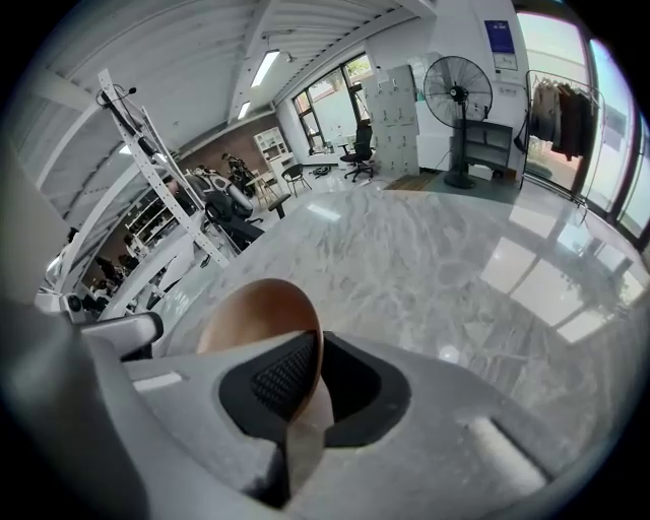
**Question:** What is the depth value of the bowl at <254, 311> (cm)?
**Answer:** roughly 12.7 centimetres

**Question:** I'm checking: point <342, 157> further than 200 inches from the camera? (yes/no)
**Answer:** no

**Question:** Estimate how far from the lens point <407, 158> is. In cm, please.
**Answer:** roughly 210.0 centimetres

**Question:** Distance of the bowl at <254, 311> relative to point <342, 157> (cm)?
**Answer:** roughly 355.7 centimetres

